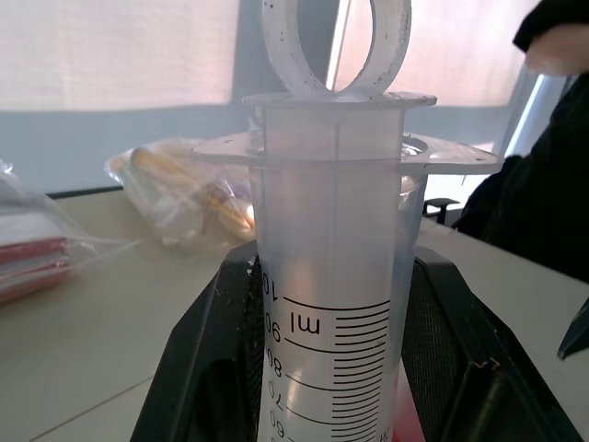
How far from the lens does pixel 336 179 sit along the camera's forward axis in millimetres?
67

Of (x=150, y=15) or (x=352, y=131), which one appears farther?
(x=150, y=15)

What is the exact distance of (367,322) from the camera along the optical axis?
7.6cm

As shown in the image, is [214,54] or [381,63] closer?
[381,63]

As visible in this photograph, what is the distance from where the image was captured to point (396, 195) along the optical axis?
70 millimetres

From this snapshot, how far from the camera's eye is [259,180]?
7.5cm

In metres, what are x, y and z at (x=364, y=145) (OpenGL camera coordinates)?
(0.013, 0.014, -0.067)

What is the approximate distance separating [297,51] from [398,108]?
2.2 cm

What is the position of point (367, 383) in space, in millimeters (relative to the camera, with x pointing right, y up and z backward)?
(17, -36, -81)

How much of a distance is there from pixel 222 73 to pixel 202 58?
0.196 feet

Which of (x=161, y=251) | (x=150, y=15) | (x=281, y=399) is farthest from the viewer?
(x=150, y=15)

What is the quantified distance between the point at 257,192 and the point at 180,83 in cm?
86.7

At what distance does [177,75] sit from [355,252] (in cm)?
88.0

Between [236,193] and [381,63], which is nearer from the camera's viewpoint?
[381,63]

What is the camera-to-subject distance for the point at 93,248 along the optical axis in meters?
0.389

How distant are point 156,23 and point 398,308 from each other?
864mm

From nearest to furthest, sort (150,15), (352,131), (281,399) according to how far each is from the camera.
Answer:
(352,131), (281,399), (150,15)

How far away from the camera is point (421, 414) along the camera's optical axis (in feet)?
0.245

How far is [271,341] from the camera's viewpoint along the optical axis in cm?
8.5

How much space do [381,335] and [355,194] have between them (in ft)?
0.107

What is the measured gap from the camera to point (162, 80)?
2.675 ft

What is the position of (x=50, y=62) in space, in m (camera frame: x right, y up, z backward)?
(-0.454, 0.299, -0.671)

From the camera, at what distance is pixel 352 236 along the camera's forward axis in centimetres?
7.0
